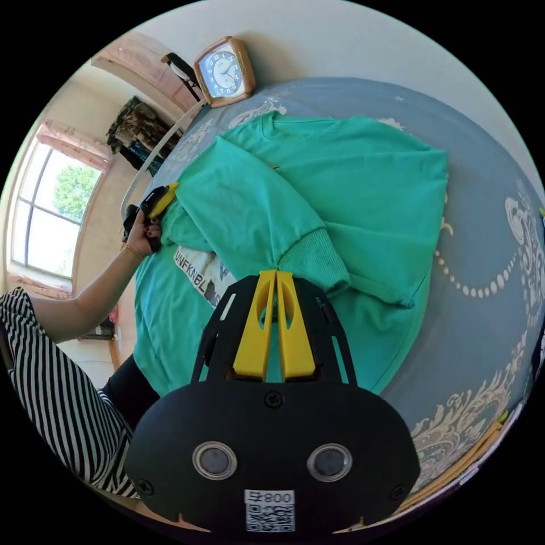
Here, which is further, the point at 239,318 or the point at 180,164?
the point at 180,164

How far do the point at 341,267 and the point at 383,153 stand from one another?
17.7cm

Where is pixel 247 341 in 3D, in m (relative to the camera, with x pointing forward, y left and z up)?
(0.069, 0.012, -0.030)

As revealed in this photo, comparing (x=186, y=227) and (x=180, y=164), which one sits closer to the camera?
(x=186, y=227)

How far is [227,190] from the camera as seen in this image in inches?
9.50

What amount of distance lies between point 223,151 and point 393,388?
50.9cm

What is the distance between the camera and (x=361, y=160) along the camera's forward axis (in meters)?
0.16

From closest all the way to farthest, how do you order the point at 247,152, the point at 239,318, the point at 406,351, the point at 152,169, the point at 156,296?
the point at 239,318, the point at 406,351, the point at 247,152, the point at 156,296, the point at 152,169

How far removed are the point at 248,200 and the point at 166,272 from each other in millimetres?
235

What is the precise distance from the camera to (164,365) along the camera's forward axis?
24.2cm

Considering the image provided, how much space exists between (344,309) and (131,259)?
429 mm

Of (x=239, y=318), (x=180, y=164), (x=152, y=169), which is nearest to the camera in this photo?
(x=239, y=318)

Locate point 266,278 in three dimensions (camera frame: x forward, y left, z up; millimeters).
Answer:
(110, 6, -1)

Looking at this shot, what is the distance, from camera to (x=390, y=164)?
13.9 centimetres

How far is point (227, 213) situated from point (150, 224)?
0.761 ft

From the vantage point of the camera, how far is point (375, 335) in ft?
0.40

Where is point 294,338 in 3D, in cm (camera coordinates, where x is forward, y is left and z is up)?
(7.1, -0.9, -2.9)

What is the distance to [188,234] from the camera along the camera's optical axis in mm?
267

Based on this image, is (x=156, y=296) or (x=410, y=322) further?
(x=156, y=296)

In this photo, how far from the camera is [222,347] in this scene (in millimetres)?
65

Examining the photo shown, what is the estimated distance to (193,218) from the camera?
0.837 ft

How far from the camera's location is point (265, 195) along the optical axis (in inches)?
7.47

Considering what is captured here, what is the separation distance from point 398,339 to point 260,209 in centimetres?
21.5
